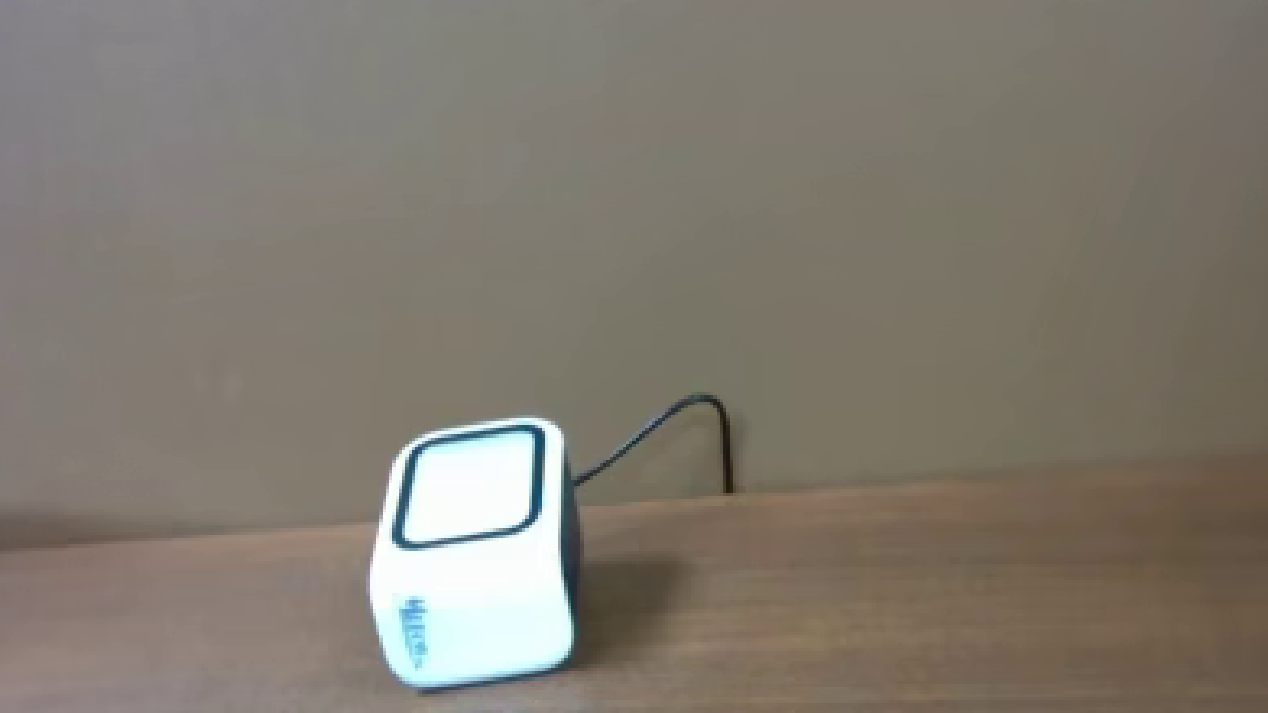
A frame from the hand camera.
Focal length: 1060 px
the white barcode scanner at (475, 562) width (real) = 0.094 metres.
